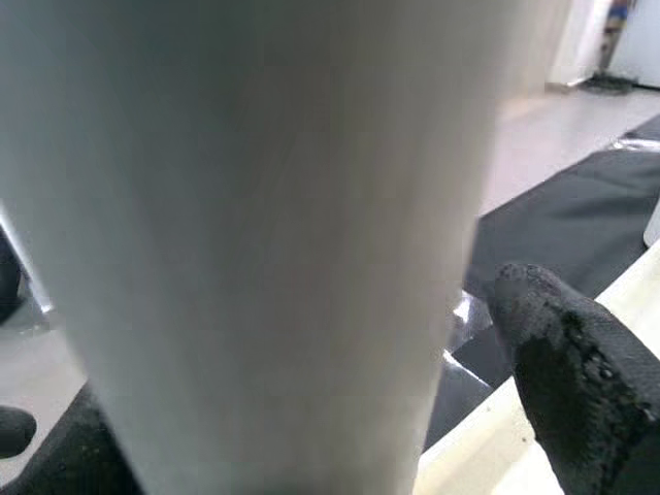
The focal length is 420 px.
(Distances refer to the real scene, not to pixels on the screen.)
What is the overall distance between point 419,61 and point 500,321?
0.209ft

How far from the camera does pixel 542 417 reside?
7.0 centimetres

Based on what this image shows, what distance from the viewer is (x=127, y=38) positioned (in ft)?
0.118

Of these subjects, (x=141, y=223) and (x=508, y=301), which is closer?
(x=141, y=223)

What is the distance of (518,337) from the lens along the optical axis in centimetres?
7.9

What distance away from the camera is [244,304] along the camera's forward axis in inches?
1.91

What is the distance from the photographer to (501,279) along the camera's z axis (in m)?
0.092

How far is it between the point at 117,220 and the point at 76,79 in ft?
0.046

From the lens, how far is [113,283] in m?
0.048

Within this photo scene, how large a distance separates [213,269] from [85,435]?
38 millimetres

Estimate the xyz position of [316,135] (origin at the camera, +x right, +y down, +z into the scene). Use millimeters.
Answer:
(-2, -11, 41)

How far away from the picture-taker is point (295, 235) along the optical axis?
0.045 metres

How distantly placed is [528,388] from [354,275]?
1.88 inches

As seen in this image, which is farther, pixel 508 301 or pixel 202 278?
pixel 508 301

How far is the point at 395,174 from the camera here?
44 mm

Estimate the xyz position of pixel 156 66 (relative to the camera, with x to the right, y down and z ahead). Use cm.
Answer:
(-1.6, -1.6, 3.7)

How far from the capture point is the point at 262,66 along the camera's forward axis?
38 millimetres

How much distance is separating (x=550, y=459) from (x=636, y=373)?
0.021 metres

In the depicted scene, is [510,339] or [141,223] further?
[510,339]

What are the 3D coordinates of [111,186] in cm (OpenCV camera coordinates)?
(-2.3, -0.6, 4.2)

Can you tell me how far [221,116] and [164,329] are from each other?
2.7cm
